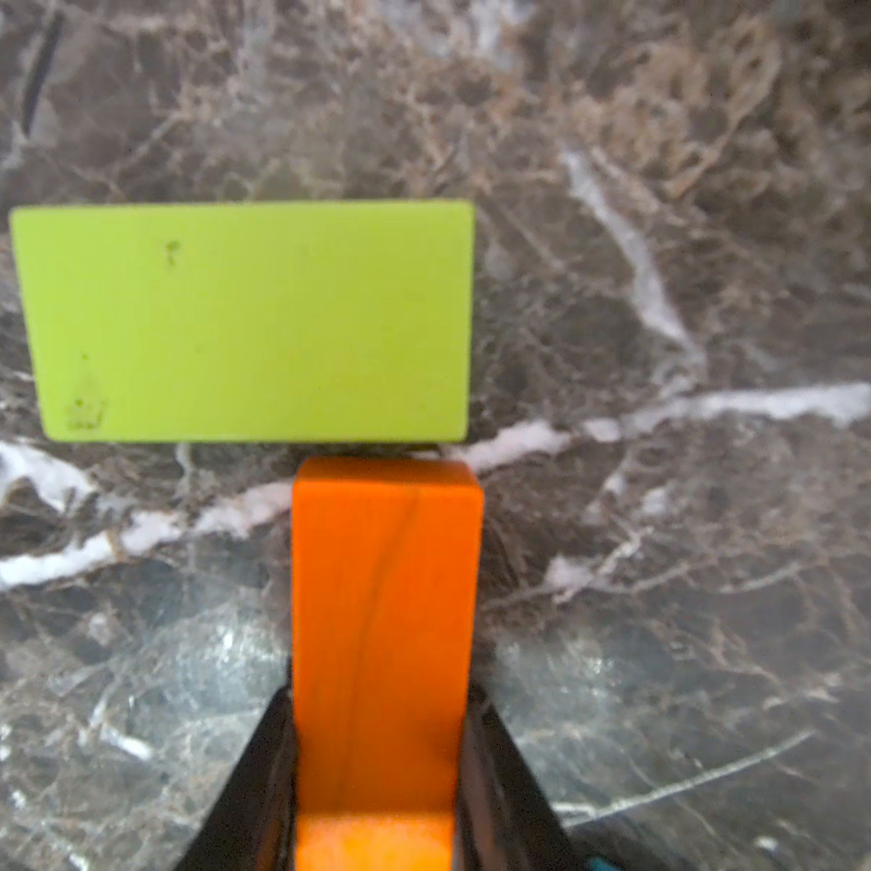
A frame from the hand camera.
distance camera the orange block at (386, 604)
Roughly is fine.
about 74 mm

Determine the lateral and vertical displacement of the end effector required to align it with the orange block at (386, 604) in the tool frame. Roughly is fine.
right 1 mm and up 33 mm

